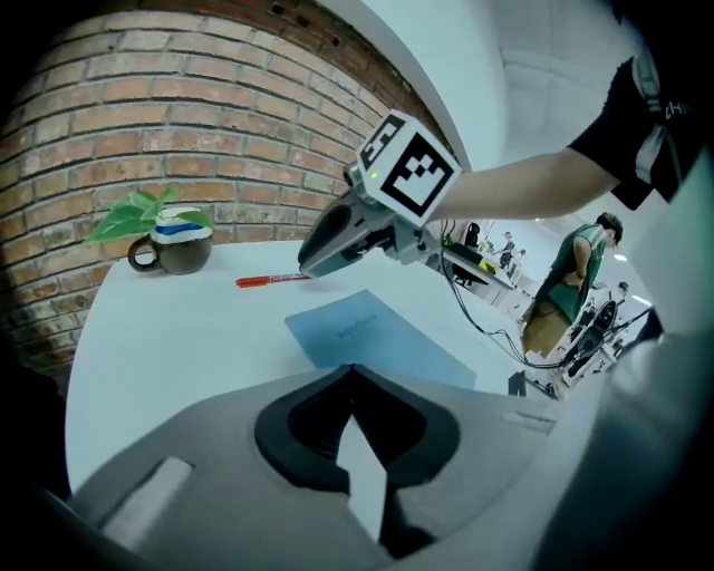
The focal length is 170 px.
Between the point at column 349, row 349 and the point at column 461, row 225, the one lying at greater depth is the point at column 461, row 225.
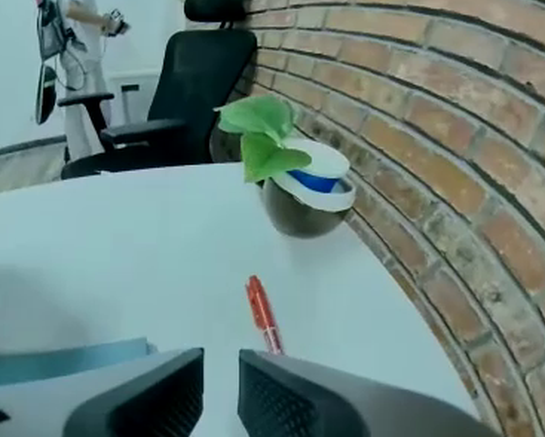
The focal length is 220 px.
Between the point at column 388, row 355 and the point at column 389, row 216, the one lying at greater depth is the point at column 389, row 216.
